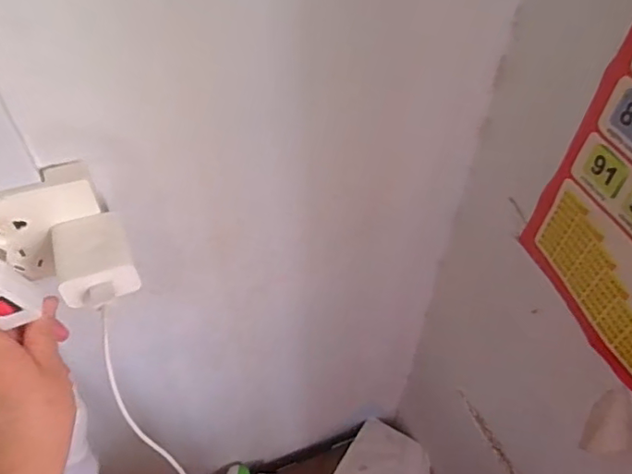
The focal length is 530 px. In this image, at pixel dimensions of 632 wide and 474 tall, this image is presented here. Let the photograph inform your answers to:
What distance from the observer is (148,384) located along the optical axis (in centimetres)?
61.4

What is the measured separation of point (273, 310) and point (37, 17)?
1.224 feet

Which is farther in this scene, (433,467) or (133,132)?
(433,467)

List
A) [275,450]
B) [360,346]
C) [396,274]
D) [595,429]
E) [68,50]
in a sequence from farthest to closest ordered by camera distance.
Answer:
[275,450] → [360,346] → [396,274] → [595,429] → [68,50]

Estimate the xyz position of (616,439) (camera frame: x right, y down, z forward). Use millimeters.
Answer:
(249, 168, 425)

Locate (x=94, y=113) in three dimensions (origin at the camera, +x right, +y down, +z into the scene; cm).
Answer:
(-14.5, -8.1, 35.8)

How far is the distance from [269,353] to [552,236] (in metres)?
0.380

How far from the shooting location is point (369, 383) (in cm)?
87.2

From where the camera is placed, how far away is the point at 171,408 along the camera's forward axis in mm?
671

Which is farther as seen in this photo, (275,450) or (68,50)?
(275,450)

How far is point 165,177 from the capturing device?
16.30 inches

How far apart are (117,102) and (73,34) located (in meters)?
0.050

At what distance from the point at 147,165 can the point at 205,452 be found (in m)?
0.565

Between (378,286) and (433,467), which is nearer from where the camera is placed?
(378,286)

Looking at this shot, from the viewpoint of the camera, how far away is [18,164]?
0.348 meters

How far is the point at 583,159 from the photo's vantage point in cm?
38.8

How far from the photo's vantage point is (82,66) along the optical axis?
1.101ft

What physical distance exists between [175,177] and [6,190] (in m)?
0.111

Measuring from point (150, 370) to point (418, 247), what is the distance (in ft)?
1.067

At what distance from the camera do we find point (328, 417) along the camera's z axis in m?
0.909

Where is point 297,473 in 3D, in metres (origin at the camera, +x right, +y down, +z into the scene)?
(-0.031, 0.397, 0.892)

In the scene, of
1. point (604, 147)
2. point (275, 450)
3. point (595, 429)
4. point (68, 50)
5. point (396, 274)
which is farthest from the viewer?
point (275, 450)

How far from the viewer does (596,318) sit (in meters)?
0.413
